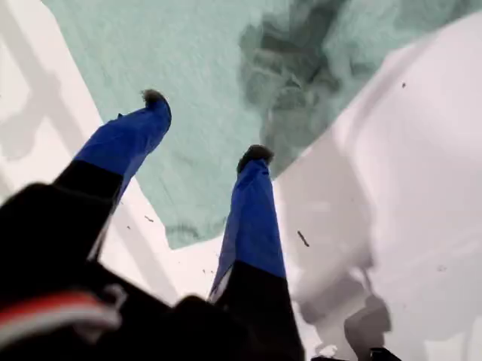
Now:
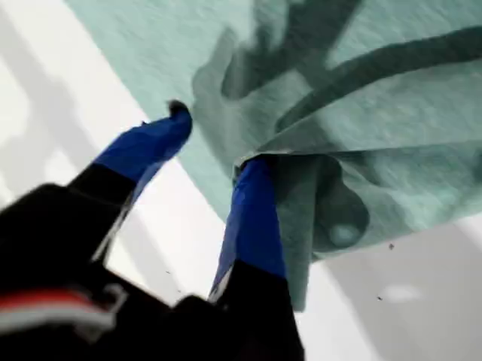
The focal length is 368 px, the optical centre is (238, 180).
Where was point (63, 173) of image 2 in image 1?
[37, 114]
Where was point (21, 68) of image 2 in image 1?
[13, 40]
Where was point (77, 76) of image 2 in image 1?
[54, 41]
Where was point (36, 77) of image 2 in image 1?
[24, 45]
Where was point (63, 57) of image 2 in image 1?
[45, 29]
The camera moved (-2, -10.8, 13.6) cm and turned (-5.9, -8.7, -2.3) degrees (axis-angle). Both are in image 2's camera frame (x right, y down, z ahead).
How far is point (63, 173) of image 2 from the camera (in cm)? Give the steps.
In image 1: (37, 114)
Lens distortion: small
Corrected for the turn = (37, 114) rotated by (5.9, 8.7, 2.3) degrees = (104, 73)
Parallax in y = 73 − 173 = -100 px
Pixels from centre = 73 − 180 = -107 px
Depth = (focal length × move down − pixels from centre × move ahead) / parallax = (368 × (-10.8) − (-107) × 13.6) / (-100) = (-3974.4 − (-1455.2)) / (-100) = -2519.2 / (-100) = 25.2 cm
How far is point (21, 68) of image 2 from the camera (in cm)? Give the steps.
In image 1: (13, 40)
Lens distortion: small
Corrected for the turn = (13, 40) rotated by (5.9, 8.7, 2.3) degrees = (82, 0)
Parallax in y = 0 − 68 = -68 px
Pixels from centre = 0 − 180 = -180 px
Depth = (focal length × move down − pixels from centre × move ahead) / parallax = (368 × (-10.8) − (-180) × 13.6) / (-68) = (-3974.4 − (-2448)) / (-68) = -1526.4 / (-68) = 22.4 cm
